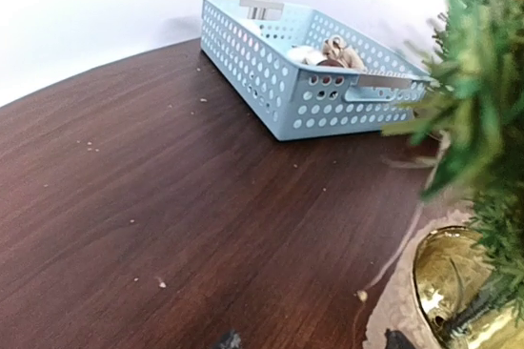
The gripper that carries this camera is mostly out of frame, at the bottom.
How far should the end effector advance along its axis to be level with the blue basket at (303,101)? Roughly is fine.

0.22 m

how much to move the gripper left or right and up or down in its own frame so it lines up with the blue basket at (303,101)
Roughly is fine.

Left 0.01 m; up 0.04 m

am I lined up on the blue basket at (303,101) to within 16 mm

No

